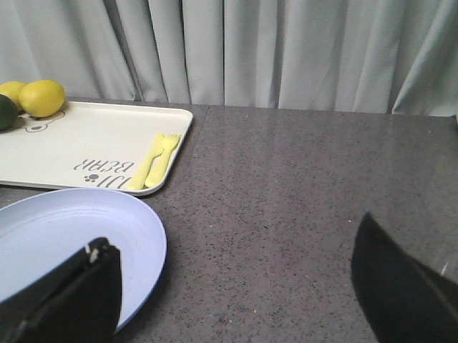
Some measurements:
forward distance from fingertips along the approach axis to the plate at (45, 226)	27.0 centimetres
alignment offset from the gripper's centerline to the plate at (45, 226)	Left 22.1 centimetres, down 14.8 centimetres
